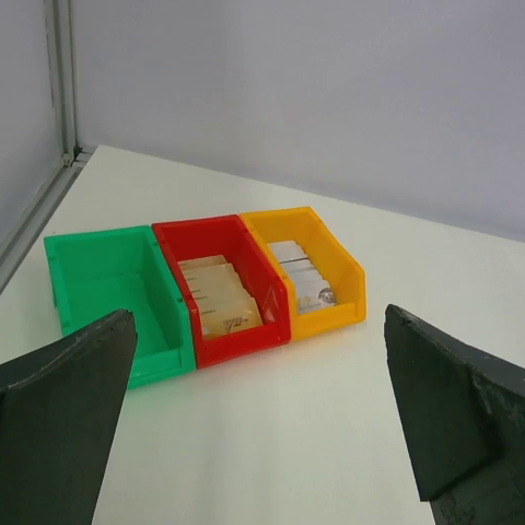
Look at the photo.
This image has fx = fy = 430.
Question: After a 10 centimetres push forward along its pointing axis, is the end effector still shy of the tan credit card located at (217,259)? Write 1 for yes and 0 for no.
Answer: 1

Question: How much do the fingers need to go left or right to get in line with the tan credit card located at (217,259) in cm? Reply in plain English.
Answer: 5.6 centimetres to the left to line up with the tan credit card located at (217,259).

